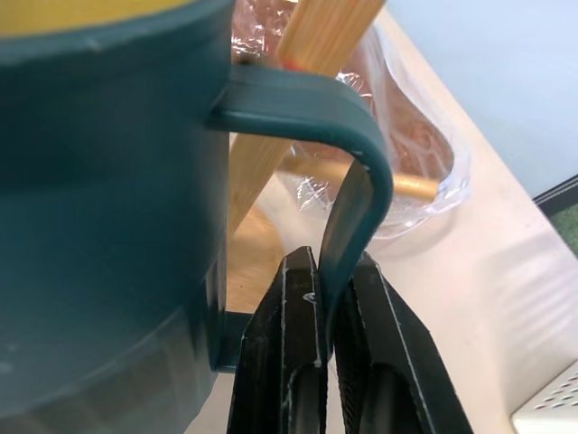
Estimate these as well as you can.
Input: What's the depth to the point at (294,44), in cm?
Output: Approx. 8.5 centimetres
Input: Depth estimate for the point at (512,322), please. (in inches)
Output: Approx. 13.0 inches
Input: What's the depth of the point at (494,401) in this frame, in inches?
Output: Approx. 11.1 inches
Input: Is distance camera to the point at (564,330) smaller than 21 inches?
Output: Yep
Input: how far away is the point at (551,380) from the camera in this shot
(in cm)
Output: Approx. 31.4 centimetres
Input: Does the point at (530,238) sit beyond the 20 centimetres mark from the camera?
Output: Yep
